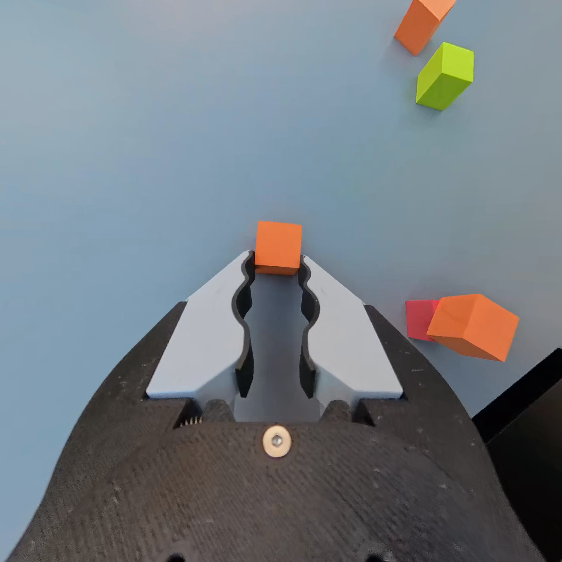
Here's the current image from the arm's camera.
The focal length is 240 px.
If I'm looking through this camera, how far away is the spot at (x=435, y=364) in mm?

Roughly 166 millimetres.

From the camera's point of view, is the spot at (x=143, y=152) more than 300 millimetres away? Return a boolean.

False

Report the depth difference of the spot at (x=514, y=159) with respect to the spot at (x=212, y=6). I need it in mm.

Roughly 27 millimetres.

Going by depth from the camera, is the spot at (x=409, y=146) the nearer one relative to the spot at (x=211, y=547)? Return a boolean.

False

How far away from the viewer does the spot at (x=336, y=169) sit in mm?

Roughly 172 millimetres.

What's the as-the-crow-flies distance from the spot at (x=409, y=146) to the spot at (x=336, y=169) in mm?

Roughly 66 millimetres.

